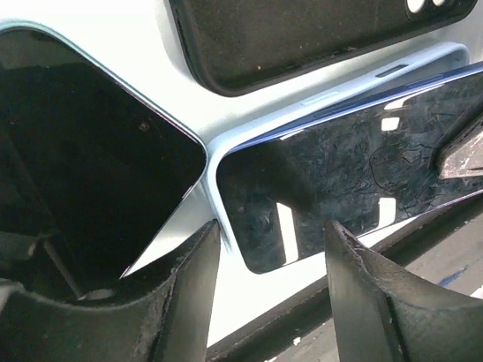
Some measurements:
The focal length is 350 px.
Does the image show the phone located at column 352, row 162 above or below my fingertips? above
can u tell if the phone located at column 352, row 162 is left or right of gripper right
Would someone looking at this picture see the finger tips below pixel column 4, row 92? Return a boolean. true
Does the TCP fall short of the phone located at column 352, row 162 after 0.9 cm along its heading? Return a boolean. true
